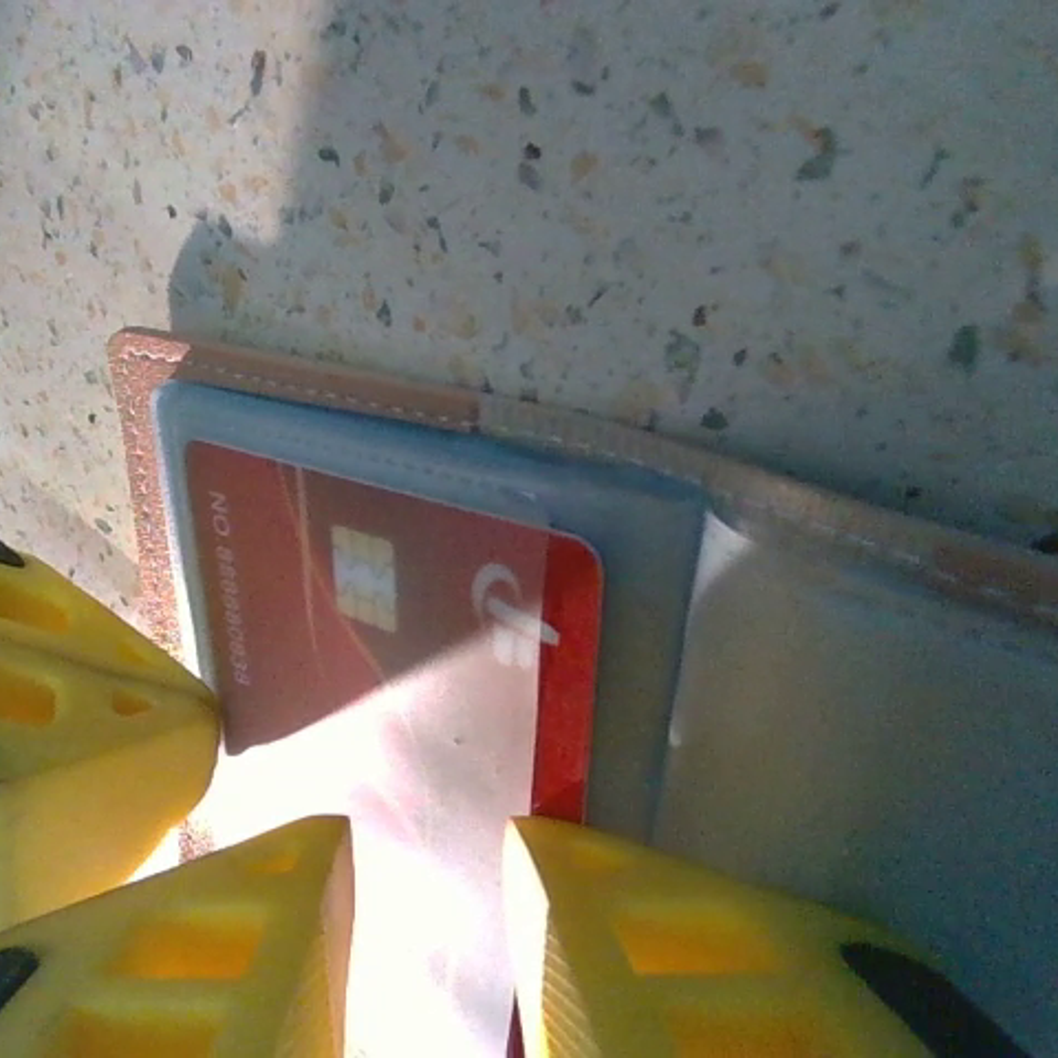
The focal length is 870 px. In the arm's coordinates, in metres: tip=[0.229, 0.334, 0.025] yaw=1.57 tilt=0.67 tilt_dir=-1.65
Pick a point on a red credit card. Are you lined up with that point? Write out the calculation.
Red credit card: pixel (353, 598)
Going straight down, the gripper lands at: (462, 830)
Gap right in the picture ≈ -0.014 m
Gap up in the picture ≈ 0.026 m
Picture right, in the arm's axes = (cos(yaw), sin(yaw)) = (cos(1.57), sin(1.57)) = (0.001, 1.000)
Picture up, in the arm's axes = (-sin(yaw), cos(yaw)) = (-1.000, 0.001)
Move = gap right * picture right + gap up * picture up = -0.014 * (0.001, 1.000) + 0.026 * (-1.000, 0.001) = (-0.026, -0.014) m
New position = tip + move = (0.229, 0.334) + (-0.026, -0.014) = (0.203, 0.320) m
Distance to move = sqrt((-0.026)^2 + (-0.014)^2) = 0.030 m
Lined up (within 0.02 m)? 0.030 >= 0.02, so no
